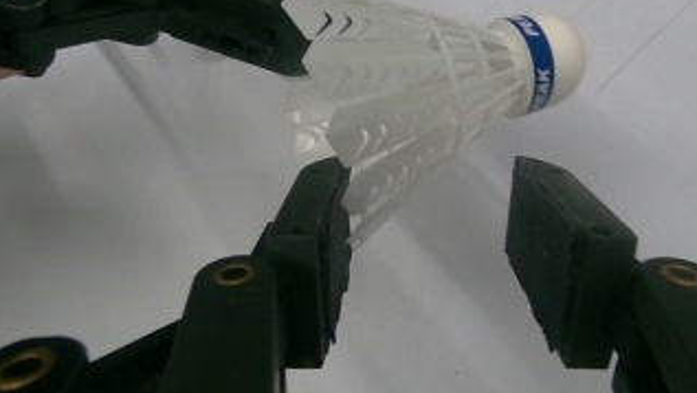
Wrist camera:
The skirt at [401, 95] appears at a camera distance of 9.7 cm.
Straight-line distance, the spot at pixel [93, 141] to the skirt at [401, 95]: 18.4 cm.
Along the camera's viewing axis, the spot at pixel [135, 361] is 6.8 cm out.
